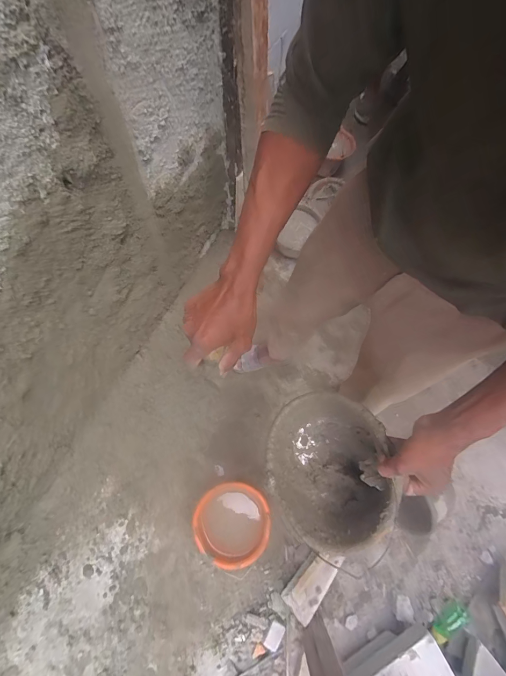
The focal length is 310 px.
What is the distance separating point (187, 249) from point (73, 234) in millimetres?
608

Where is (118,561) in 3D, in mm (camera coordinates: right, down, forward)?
(-488, 812, 1123)

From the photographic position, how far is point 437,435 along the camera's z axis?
0.422 metres

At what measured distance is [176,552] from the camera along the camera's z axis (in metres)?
1.125

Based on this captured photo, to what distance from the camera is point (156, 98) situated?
0.746 m

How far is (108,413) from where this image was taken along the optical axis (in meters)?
1.269

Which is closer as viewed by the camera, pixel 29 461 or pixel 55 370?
pixel 55 370

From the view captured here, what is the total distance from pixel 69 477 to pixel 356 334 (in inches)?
52.89

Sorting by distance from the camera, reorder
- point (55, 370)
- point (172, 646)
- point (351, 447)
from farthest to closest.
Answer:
1. point (172, 646)
2. point (55, 370)
3. point (351, 447)

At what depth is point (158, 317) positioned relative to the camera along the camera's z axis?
4.325 ft

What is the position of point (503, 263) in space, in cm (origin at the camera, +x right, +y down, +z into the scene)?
(24.6, -7.3, 30.3)

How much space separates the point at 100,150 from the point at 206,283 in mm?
899

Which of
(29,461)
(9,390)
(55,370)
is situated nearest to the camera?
(9,390)

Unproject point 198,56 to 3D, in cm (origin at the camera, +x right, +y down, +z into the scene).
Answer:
(-14.3, -73.8, 81.2)

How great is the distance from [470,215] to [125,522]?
1383 millimetres

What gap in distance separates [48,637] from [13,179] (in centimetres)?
143.4

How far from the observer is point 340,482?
0.617 m

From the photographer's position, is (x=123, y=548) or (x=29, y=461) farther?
(x=123, y=548)

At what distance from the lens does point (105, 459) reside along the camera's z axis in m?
1.221

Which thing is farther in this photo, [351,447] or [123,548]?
[123,548]

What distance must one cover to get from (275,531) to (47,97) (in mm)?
1384

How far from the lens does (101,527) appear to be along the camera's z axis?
3.833 feet

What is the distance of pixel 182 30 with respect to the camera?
724mm
